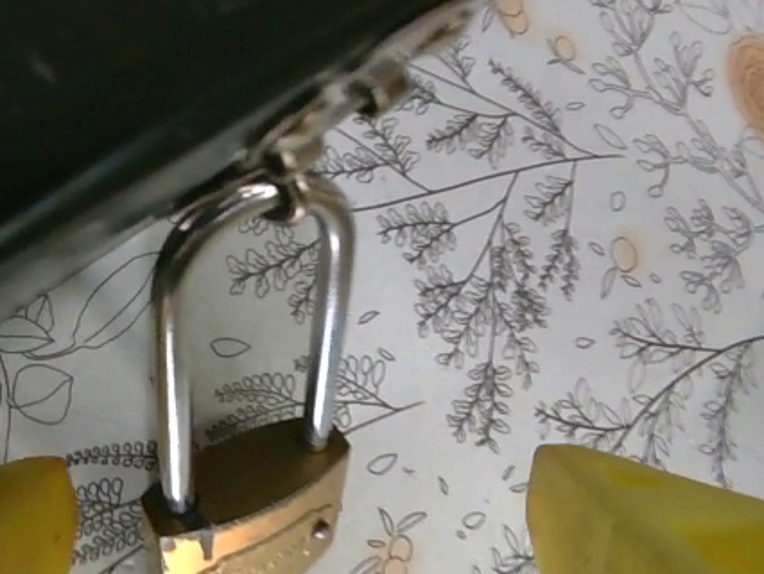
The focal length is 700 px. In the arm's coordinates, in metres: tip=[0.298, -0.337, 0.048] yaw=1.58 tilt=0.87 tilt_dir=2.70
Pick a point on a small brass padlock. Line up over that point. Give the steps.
Small brass padlock: at (246, 526)
Going straight down, the gripper lands at: (294, 485)
Offset right in the image: about -0.007 m
Offset up in the image: about -0.005 m
Image right, in the arm's axes = (cos(yaw), sin(yaw)) = (cos(1.58), sin(1.58)) = (-0.009, 1.000)
Image up, in the arm's axes = (-sin(yaw), cos(yaw)) = (-1.000, -0.009)
Move = offset right * image right + offset up * image up = -0.007 * (-0.009, 1.000) + (-0.005) * (-1.000, -0.009) = (0.005, -0.007) m
Target = tip + move = (0.298, -0.337) + (0.005, -0.007) = (0.303, -0.344) m
Length of the move = sqrt(0.005^2 + (-0.007)^2) = 0.009 m
Already lined up (within 0.02 m)? 0.009 < 0.02, so yes
